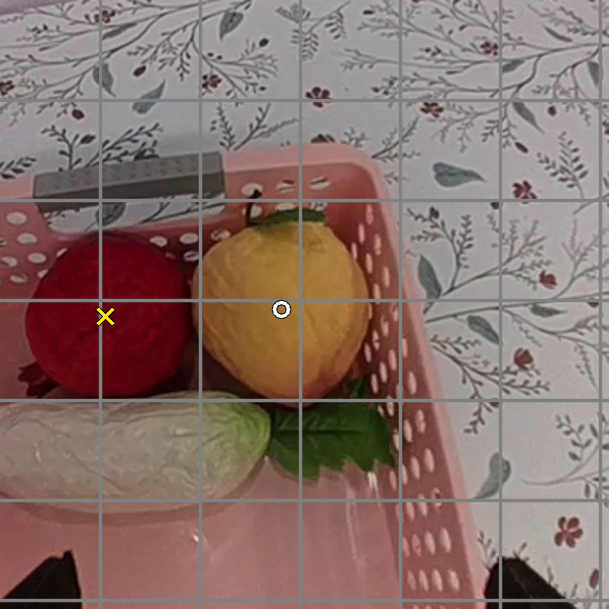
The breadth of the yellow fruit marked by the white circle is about 6.9 cm.
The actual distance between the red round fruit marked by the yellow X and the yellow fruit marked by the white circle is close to 6.9 cm.
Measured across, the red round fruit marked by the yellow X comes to 6.9 cm.
